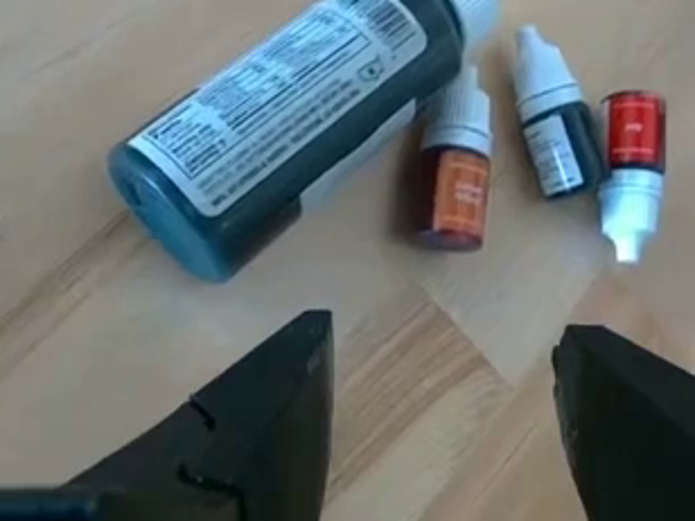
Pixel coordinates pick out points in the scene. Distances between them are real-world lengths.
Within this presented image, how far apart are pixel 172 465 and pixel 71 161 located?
124mm

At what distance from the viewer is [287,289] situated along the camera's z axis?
187 mm

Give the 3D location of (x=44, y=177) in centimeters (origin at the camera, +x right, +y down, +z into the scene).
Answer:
(-6.8, -1.9, 16.7)

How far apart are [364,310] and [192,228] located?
0.06m

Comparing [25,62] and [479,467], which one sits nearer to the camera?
[25,62]

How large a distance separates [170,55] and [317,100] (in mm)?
49

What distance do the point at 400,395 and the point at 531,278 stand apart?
55 mm

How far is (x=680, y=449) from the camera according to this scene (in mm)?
72

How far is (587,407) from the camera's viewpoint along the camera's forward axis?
9.3cm

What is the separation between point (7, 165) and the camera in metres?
0.17

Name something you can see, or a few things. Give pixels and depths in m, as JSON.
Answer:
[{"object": "dark bottle", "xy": [296, 109], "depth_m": 0.154}]

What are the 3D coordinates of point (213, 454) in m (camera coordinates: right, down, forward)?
(-0.012, 0.017, 0.065)

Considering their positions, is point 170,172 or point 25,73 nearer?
point 170,172

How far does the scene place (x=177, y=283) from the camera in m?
0.18

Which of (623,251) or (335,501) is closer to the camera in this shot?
(335,501)

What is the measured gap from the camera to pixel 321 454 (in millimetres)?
95

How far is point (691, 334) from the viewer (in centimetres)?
23.9

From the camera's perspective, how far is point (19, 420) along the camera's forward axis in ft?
0.53
